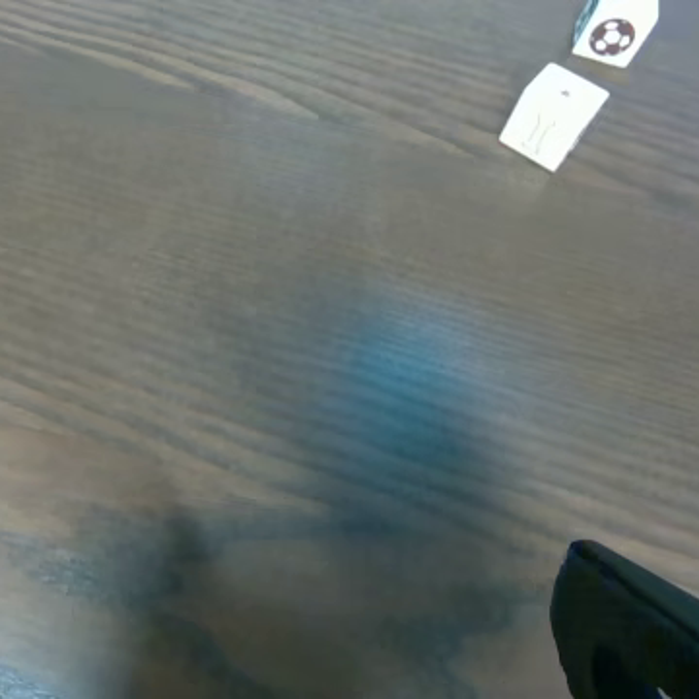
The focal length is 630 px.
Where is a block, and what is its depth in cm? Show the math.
Position in the image: (560, 103)
Opposite edges: (521, 97), (581, 133)
Apparent span = sqrt((581 - 521)^2 + (133 - 97)^2) = 70 px
True span: about 3.1 cm
Depth = focal length * true span / apparent span = 630 * 3.1 / 70 = 27.9 cm
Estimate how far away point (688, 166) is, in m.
0.305
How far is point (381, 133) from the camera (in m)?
0.297
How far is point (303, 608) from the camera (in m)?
0.189
